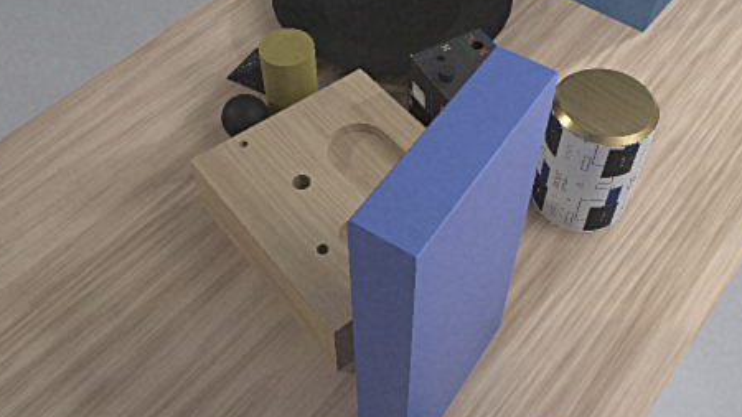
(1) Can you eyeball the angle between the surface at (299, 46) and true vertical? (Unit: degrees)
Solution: 90°
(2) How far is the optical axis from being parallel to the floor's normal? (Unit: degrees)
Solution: 36°
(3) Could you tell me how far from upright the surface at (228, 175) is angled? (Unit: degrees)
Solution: 90°
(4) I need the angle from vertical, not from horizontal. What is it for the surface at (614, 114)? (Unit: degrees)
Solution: 90°
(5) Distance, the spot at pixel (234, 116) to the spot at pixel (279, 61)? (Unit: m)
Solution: 0.06 m
